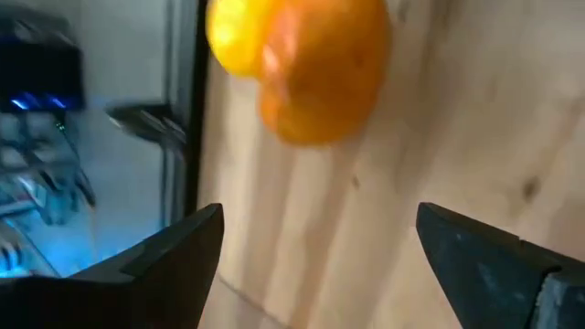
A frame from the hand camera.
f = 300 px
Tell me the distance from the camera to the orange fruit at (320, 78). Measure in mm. 133
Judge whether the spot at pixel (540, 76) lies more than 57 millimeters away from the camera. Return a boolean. true
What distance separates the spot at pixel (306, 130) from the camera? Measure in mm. 149
